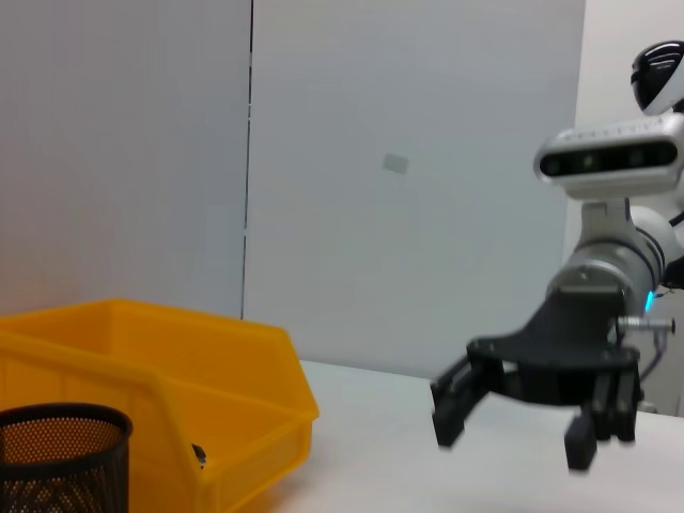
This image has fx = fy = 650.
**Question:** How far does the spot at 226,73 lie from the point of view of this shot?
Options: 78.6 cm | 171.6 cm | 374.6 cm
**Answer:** 78.6 cm

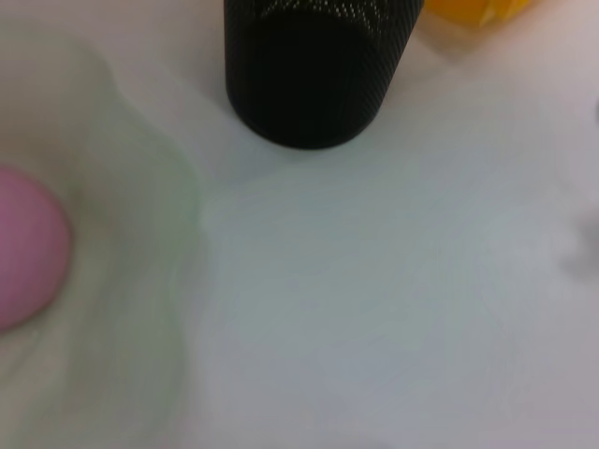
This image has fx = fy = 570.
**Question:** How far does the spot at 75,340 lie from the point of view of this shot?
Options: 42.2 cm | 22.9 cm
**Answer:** 22.9 cm

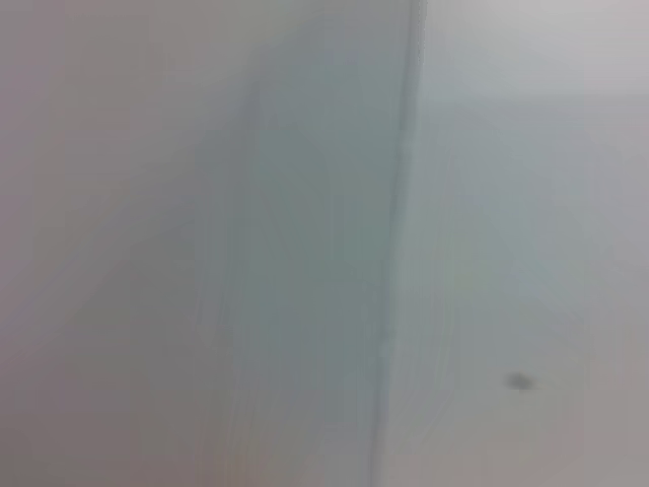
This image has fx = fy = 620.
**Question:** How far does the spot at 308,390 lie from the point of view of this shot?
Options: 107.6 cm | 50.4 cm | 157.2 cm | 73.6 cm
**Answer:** 73.6 cm

